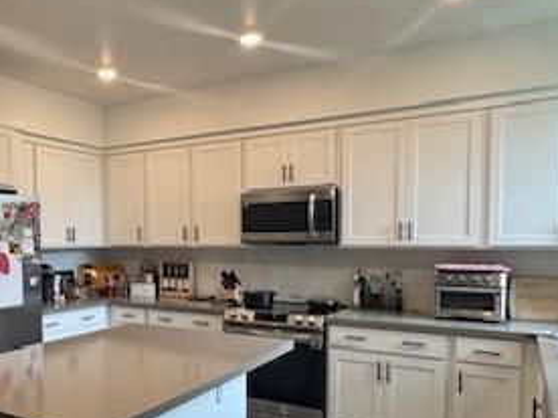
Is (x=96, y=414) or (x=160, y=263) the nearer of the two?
(x=96, y=414)

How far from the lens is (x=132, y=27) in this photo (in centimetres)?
313

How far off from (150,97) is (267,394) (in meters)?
2.72

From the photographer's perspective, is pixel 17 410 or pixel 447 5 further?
pixel 447 5

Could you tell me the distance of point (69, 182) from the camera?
434 centimetres

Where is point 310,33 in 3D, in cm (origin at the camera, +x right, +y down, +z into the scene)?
(14, -107, 351)

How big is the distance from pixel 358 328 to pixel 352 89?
168cm

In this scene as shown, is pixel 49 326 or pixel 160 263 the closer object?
pixel 49 326

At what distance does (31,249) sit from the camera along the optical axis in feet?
11.2

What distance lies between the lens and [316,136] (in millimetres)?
4128

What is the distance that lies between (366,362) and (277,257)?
125cm

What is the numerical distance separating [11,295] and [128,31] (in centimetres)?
188

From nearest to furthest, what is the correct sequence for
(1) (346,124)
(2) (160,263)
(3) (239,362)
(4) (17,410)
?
(4) (17,410) < (3) (239,362) < (1) (346,124) < (2) (160,263)

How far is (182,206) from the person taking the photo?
4482 mm

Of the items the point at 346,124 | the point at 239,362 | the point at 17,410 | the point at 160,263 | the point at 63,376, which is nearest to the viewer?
the point at 17,410

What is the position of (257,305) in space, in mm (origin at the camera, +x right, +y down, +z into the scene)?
(-195, 758, 3992)

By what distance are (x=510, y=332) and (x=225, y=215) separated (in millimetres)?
2141

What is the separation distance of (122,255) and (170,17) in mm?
2673

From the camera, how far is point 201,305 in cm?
413

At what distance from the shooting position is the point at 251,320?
3846mm

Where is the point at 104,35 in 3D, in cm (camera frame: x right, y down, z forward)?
(-110, -107, 319)

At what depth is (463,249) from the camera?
3.84 meters

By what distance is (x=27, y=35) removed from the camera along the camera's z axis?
3081mm
